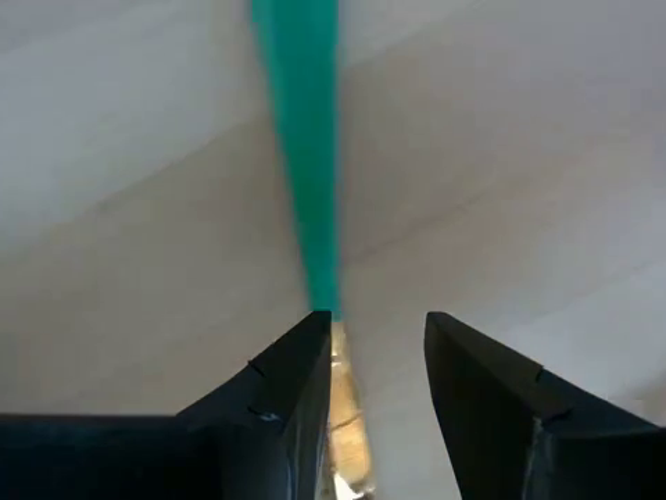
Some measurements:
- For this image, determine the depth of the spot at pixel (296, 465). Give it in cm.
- 6.7 cm.
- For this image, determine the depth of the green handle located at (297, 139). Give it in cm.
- 11.7 cm.
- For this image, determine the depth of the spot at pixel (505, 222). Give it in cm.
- 13.3 cm.
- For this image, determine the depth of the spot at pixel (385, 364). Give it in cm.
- 14.7 cm.
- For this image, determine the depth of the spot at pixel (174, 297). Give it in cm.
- 13.1 cm.
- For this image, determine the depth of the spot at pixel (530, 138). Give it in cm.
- 12.4 cm.
